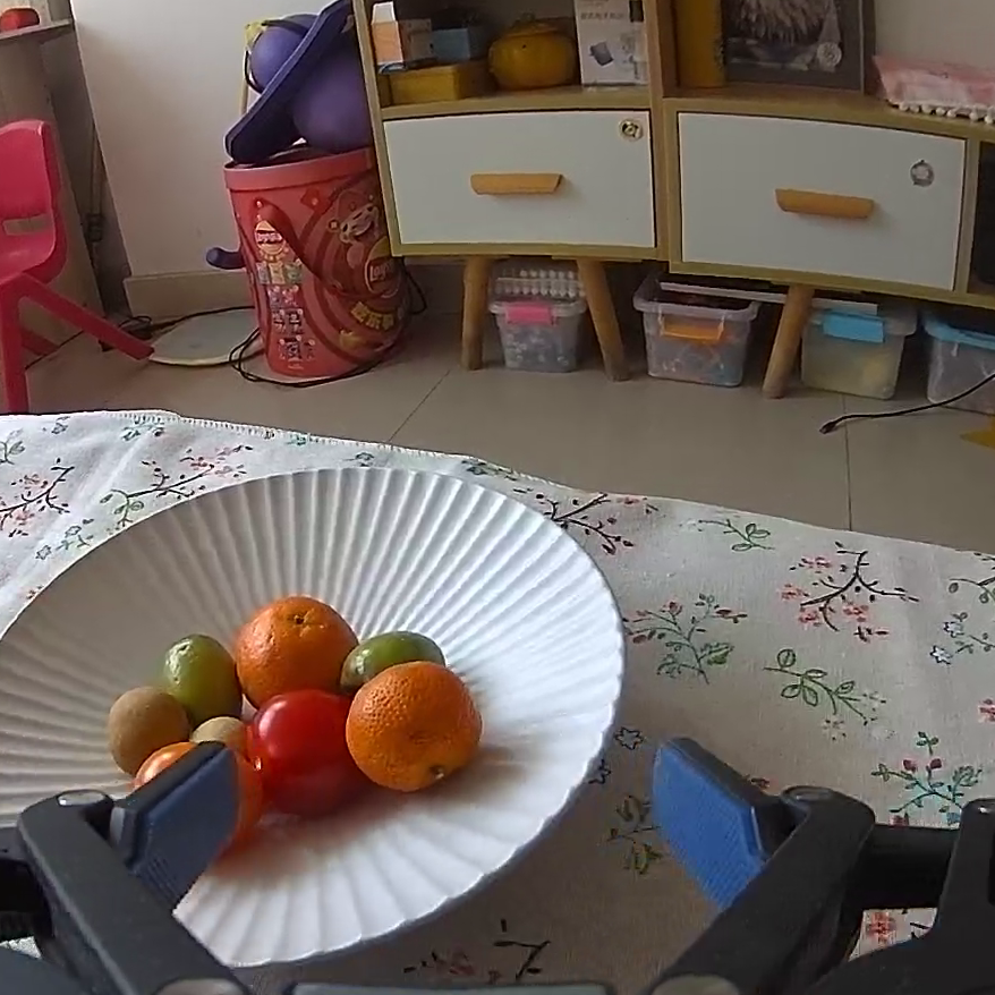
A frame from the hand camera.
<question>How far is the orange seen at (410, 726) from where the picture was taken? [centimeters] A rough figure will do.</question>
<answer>22</answer>
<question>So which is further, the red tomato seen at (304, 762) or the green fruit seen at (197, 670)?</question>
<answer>green fruit</answer>
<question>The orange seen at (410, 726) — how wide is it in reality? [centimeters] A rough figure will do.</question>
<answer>4</answer>
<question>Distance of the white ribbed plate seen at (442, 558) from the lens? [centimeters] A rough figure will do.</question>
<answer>31</answer>
